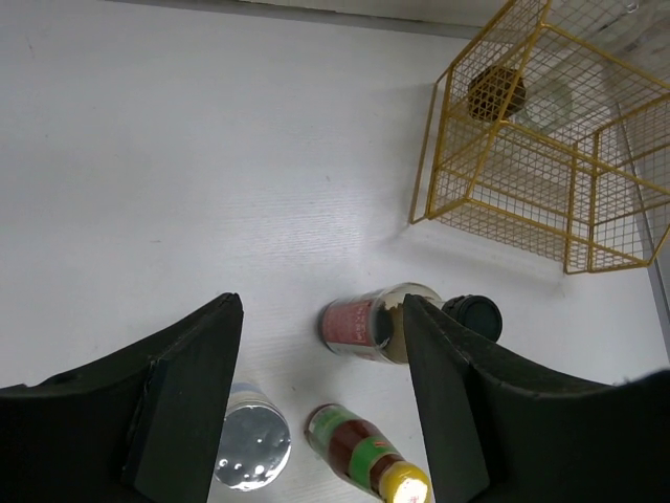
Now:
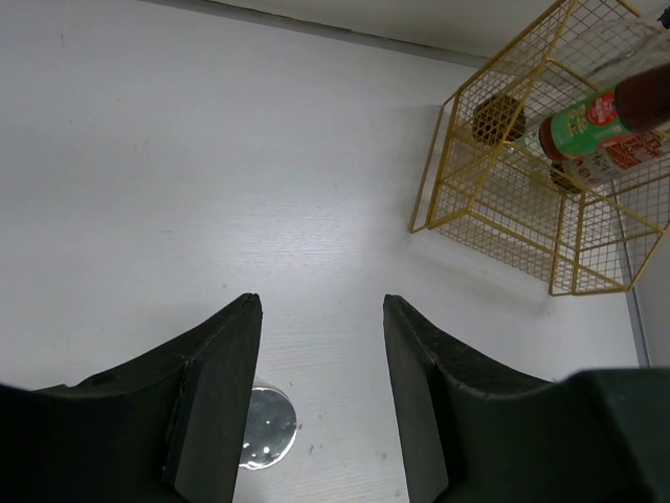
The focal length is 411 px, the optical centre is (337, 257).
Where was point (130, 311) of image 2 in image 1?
[122, 327]
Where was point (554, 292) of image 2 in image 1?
[569, 271]
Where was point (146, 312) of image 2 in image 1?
[138, 327]
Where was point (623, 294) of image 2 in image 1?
[644, 269]
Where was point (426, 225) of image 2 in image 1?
[426, 215]
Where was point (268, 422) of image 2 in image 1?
[260, 441]
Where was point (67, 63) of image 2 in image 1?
[37, 75]
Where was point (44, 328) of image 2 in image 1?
[36, 351]
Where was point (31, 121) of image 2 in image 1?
[5, 139]
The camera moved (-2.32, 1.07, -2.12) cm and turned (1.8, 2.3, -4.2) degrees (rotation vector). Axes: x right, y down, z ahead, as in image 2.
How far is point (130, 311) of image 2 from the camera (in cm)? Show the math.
In image 1: (122, 327)
Lens distortion: small
With the camera's turn undone = (122, 327) rotated by (-1.8, -2.3, 4.2) degrees = (94, 325)
Disparity in x = 94 - 130 = -36 px
Pixels from centre = 94 - 337 = -243 px
Depth = (focal length * move right - pixels from centre * move ahead) / disparity = (411 * (-2.32) - (-243) * (-2.12)) / (-36) = (-953.52 - 515.16) / (-36) = -1468.68 / (-36) = 40.8 cm
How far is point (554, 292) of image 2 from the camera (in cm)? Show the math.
In image 1: (569, 271)
Lens distortion: small
With the camera's turn undone = (569, 271) rotated by (-1.8, -2.3, 4.2) degrees = (546, 300)
Disparity in x = 546 - 554 = -8 px, too small to triangulate
Estimated depth ~ 60.7 cm
